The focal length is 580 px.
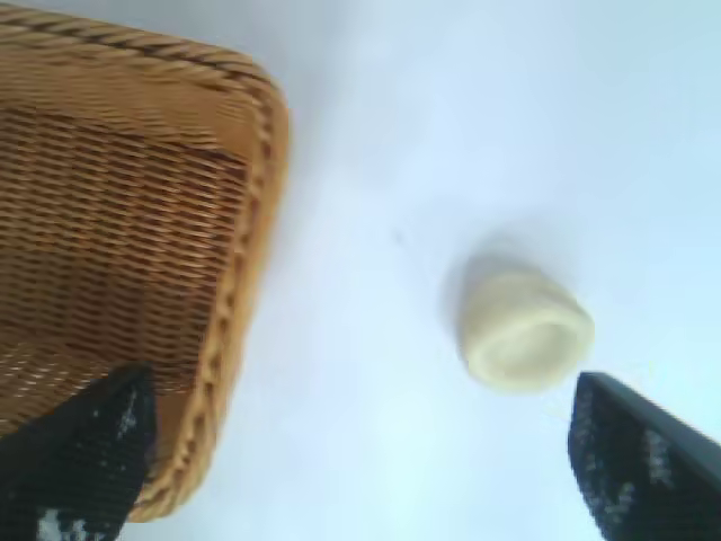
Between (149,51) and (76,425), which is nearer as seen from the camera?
(76,425)

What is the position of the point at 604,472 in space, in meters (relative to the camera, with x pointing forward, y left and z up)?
(0.108, -0.044, -0.040)

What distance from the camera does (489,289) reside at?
0.281m

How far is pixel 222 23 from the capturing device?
30.1 cm

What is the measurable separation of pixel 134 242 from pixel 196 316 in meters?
0.050

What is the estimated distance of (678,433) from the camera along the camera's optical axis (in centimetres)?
9.3

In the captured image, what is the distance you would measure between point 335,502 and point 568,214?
18.3 centimetres

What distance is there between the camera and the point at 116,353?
310 millimetres

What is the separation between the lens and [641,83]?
0.894 feet

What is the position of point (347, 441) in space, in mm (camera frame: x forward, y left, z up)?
(290, 8, -92)

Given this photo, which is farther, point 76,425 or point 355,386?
point 355,386

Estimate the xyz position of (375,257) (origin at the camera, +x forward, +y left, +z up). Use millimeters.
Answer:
(290, -6, 0)

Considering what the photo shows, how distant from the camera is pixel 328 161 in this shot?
0.293m

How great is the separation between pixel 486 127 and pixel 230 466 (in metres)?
0.214

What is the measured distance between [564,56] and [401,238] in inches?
4.56

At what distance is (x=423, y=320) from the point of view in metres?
0.287

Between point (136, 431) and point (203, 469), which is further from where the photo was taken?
point (203, 469)

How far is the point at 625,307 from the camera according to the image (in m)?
0.274

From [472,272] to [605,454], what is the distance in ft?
0.588

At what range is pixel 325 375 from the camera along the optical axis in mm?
292

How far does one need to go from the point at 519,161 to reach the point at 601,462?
19.4 centimetres
